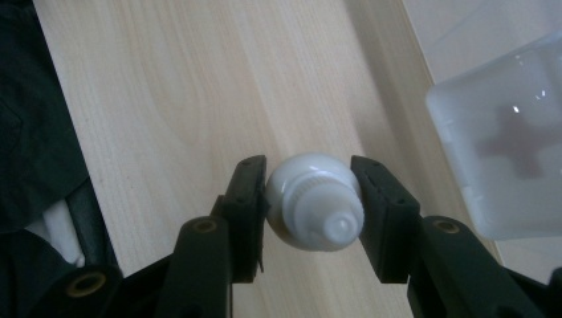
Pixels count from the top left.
> Say which is more distant from the camera: point (325, 184) or point (375, 54). Answer in JSON.
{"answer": "point (375, 54)"}
> Can you tell how far point (378, 228) is from the camera in millimetres? Answer in JSON.
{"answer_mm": 77}
> If I'm looking through this camera, how far away is point (125, 54) in millimetres? Answer in JSON.
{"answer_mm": 171}
> camera to point (483, 58) distance pls
(in millimetres) Answer in JSON.
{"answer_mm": 177}
> From this vantage point, how far off is point (142, 45) in millimetres? Answer in JSON.
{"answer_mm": 171}
> From this vantage point, how far off is point (112, 51) in millimetres? Answer in JSON.
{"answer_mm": 170}
